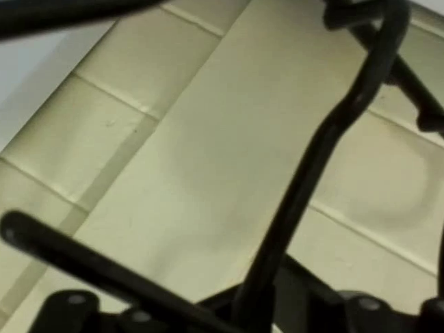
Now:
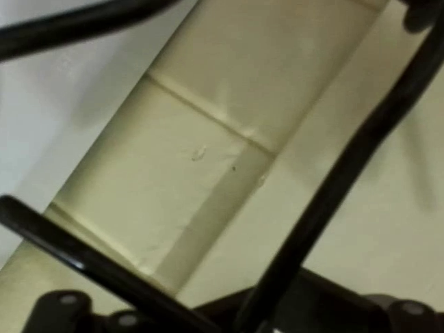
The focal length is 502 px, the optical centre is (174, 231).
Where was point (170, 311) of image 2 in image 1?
on the gripper
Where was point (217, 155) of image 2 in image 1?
[124, 123]
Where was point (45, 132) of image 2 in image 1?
[6, 92]
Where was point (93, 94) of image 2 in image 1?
[39, 72]
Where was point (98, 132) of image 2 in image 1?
[40, 104]
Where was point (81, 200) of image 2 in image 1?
[24, 153]
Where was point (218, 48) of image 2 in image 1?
[123, 58]
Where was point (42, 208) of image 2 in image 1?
out of view
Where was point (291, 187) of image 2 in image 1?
[172, 138]
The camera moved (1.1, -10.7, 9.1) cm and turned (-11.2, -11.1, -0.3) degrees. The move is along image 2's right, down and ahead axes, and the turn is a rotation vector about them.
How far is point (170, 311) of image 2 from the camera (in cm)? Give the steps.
Match in image 1: it moves with the camera, so can't triangulate
Depth ≈ 12.0 cm
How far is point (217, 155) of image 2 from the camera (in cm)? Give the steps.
Match in image 1: (124, 123)
Lens distortion: small
With the camera's turn undone = (124, 123) rotated by (11.2, 11.1, 0.3) degrees = (223, 14)
Shift in y = 14 − 155 = -141 px
Pixels from centre = 14 − 231 = -217 px
Depth = (focal length × move down − pixels from centre × move ahead) / shift = (502 × (-10.7) − (-217) × 9.1) / (-141) = (-5371.4 − (-1974.7)) / (-141) = -3396.7 / (-141) = 24.1 cm
